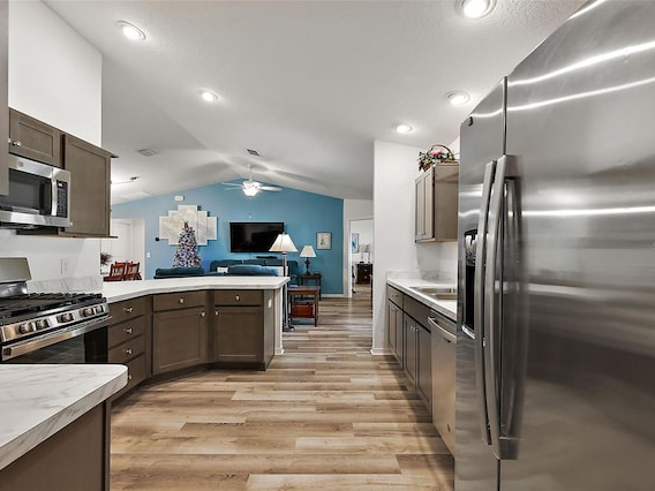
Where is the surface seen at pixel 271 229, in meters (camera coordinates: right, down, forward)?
(-1.48, -0.41, 9.70)

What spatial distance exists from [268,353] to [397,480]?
82.4 inches

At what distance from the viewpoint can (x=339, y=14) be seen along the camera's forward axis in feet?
7.39

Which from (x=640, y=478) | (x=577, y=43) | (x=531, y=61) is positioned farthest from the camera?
(x=531, y=61)

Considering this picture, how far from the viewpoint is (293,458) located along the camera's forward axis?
7.00 ft

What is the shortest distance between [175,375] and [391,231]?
2.78 meters

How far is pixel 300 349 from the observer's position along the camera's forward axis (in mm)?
4533

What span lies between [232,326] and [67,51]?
2.70 m

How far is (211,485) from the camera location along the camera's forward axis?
189cm

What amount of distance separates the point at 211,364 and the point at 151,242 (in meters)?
7.30

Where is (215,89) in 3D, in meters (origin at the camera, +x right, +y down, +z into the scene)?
(-1.14, -1.59, 3.74)

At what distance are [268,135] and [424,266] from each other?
2767 millimetres

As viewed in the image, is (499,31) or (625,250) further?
(499,31)

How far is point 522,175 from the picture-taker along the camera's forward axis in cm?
93

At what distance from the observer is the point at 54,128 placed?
2.50 meters

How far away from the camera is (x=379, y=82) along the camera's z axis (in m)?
2.96

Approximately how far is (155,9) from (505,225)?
274 cm

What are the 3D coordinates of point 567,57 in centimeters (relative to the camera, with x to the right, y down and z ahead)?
(50, -39, 76)

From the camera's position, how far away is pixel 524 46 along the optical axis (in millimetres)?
2136

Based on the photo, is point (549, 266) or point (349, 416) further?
point (349, 416)

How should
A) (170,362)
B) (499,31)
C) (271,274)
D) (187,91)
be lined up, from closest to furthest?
(499,31) < (170,362) < (187,91) < (271,274)

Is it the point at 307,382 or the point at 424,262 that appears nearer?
the point at 307,382

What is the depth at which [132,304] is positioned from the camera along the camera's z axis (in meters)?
2.95
